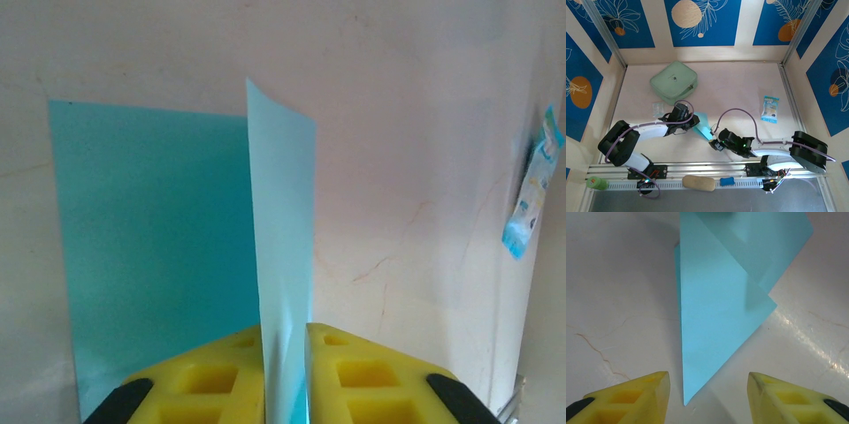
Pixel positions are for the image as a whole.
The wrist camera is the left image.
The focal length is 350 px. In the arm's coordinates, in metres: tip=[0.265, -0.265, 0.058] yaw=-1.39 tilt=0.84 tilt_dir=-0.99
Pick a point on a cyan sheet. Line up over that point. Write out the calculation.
Cyan sheet: at (150, 248)
Spot straight below the gripper: (203, 298)
Gap right in the image ≈ -0.017 m
Gap up in the image ≈ 0.021 m
Image right, in the arm's axes = (cos(yaw), sin(yaw)) = (cos(-1.39), sin(-1.39)) = (0.180, -0.984)
Image up, in the arm's axes = (-sin(yaw), cos(yaw)) = (0.984, 0.180)
Move = gap right * image right + gap up * image up = -0.017 * (0.180, -0.984) + 0.021 * (0.984, 0.180) = (0.018, 0.021) m
Goal = tip + move = (0.265, -0.265) + (0.018, 0.021) = (0.283, -0.244) m
Distance to move = sqrt(0.018^2 + 0.021^2) = 0.028 m
Lined up before moving (within 0.02 m)? 0.028 >= 0.02, so no
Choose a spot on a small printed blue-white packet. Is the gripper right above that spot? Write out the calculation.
Small printed blue-white packet: at (533, 199)
Spot straight below the gripper: (203, 298)
Gap right in the image ≈ 0.431 m
Gap up in the image ≈ -0.005 m (measured parallel to the ground, though from here the point appears above the landing spot)
Image right, in the arm's axes = (cos(yaw), sin(yaw)) = (cos(-1.39), sin(-1.39)) = (0.180, -0.984)
Image up, in the arm's axes = (-sin(yaw), cos(yaw)) = (0.984, 0.180)
Move = gap right * image right + gap up * image up = 0.431 * (0.180, -0.984) + (-0.005) * (0.984, 0.180) = (0.073, -0.425) m
Goal = tip + move = (0.265, -0.265) + (0.073, -0.425) = (0.338, -0.690) m
Distance to move = sqrt(0.073^2 + (-0.425)^2) = 0.431 m
Lined up (within 0.02 m)? 0.431 >= 0.02, so no
